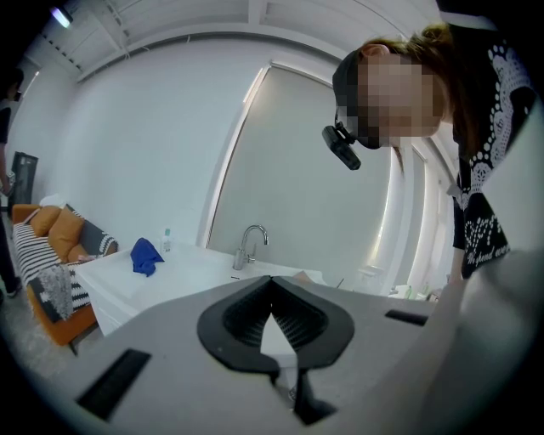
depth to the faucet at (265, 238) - 58.9 cm
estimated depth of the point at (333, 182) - 106.6 cm
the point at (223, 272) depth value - 57.4 cm
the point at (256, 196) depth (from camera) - 93.7 cm
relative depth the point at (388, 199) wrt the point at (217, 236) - 34.7 cm
